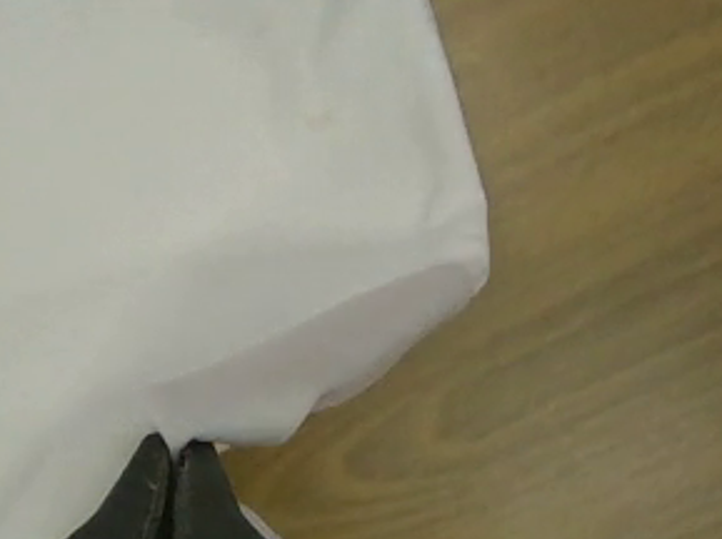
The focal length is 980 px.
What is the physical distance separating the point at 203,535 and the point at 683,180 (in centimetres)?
17.7

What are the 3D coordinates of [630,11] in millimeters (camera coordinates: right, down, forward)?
(62, -60, 243)

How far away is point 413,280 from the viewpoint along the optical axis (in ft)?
0.771

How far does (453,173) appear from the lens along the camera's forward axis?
0.779ft

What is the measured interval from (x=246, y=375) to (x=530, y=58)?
3.94 inches

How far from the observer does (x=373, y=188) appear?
23.5cm

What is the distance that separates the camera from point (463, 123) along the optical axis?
238 mm

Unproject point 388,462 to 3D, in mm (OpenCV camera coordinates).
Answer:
(6, 47, 237)

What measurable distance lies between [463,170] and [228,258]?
0.193 ft

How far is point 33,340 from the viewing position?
9.02 inches

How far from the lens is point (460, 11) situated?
24.0 centimetres

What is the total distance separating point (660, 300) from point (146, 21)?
13.8 cm

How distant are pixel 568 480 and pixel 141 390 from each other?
105 mm

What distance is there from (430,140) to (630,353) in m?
0.069

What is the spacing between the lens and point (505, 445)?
0.786 ft

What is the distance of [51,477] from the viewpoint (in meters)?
0.230

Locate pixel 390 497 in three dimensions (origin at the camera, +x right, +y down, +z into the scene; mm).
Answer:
(7, 55, 237)

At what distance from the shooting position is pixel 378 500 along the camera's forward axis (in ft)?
0.777
